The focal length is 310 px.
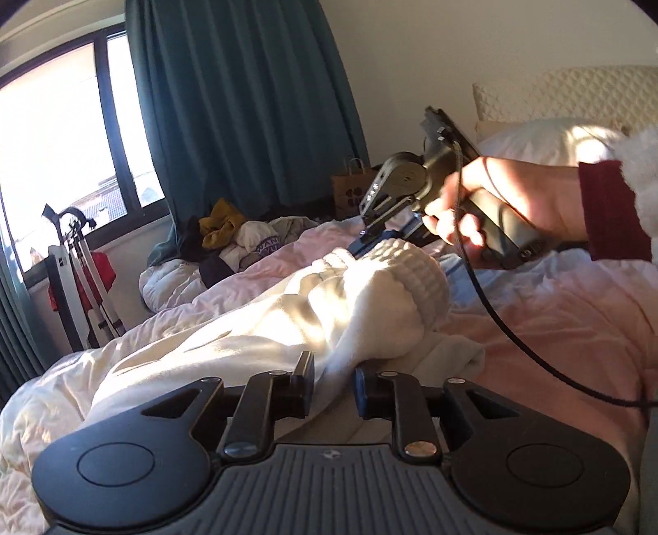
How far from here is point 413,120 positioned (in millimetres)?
1673

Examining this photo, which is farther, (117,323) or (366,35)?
(366,35)

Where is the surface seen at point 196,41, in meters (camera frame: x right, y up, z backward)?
(-0.834, 1.479, -1.260)

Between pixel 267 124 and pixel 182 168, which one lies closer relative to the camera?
pixel 182 168

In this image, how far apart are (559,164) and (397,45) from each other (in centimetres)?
143.7

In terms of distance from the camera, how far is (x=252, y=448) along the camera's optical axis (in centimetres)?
6.1

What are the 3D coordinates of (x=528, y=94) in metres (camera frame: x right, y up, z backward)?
(0.861, 0.865, -0.966)

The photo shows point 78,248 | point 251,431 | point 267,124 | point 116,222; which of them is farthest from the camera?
point 267,124

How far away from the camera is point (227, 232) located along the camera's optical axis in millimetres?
1217

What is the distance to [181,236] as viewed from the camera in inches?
50.29

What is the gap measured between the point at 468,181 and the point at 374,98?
6.480 ft

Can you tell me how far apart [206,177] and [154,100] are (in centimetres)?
55.9

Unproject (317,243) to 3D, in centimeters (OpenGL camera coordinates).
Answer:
(-4.0, 9.8, -67.4)

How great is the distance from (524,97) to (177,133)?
171.4 cm

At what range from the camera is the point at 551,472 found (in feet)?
0.15

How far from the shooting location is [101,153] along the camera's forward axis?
1.30 meters

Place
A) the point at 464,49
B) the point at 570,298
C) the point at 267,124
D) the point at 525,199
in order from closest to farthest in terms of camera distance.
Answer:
the point at 525,199
the point at 570,298
the point at 464,49
the point at 267,124

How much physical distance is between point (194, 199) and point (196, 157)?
238 mm

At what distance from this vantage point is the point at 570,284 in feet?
1.05

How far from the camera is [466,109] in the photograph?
1347 millimetres

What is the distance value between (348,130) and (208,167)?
106.0 centimetres

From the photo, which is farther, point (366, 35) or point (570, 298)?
point (366, 35)

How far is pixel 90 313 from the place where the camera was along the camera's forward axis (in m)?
1.12
